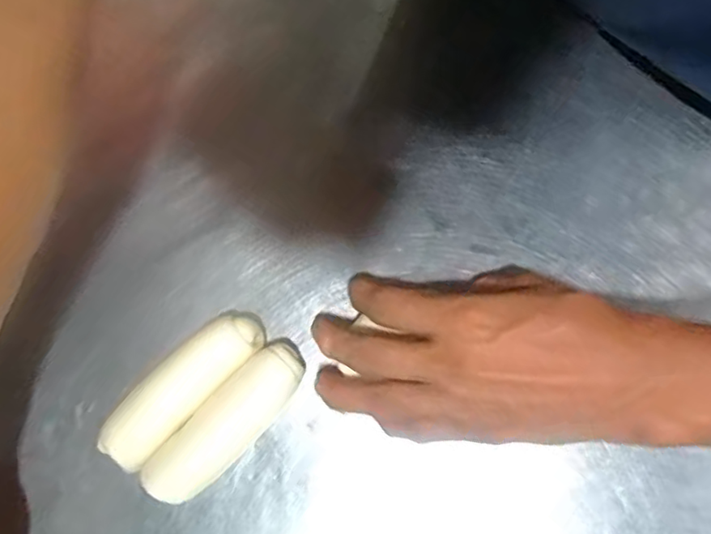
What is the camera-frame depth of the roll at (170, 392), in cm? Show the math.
Edges: (109, 455), (252, 313)
Real size across the line of sight ≈ 11.6 cm
Size in pixels = √((252 - 109)² + (455 - 313)²) = 202 px
Focal length ≈ 600 px
Depth = focal length × real size / size in pixels = 600 × 11.6 / 202 = 34.5 cm
